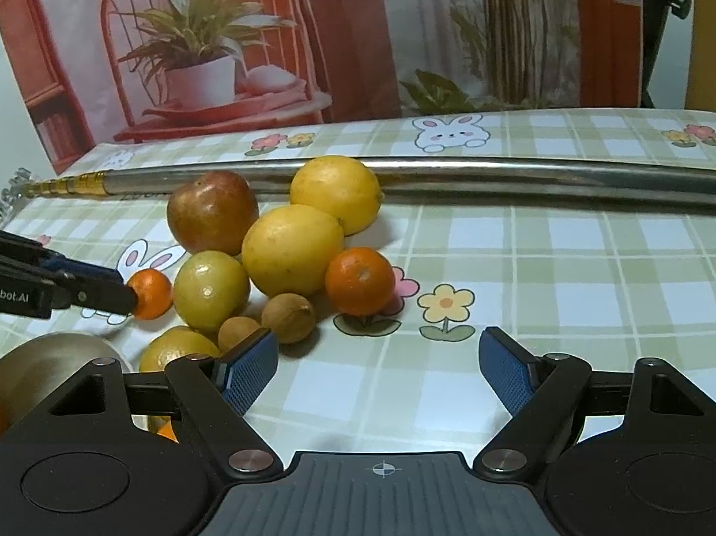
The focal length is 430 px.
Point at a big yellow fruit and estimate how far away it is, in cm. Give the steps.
Location: (339, 186)
Endpoints: (301, 168), (377, 212)
Apparent size = √((377 − 301)² + (212 − 168)²) = 88 px
True size ≈ 5.8 cm
Depth = focal length × true size ÷ apparent size = 430 × 5.8 ÷ 88 = 28.3 cm
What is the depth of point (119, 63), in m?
0.652
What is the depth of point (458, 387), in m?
0.192
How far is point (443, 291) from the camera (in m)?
0.243
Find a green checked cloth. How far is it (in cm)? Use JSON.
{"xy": [611, 289], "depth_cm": 21.7}
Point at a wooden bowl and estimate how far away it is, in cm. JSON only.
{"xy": [25, 375], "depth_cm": 20.6}
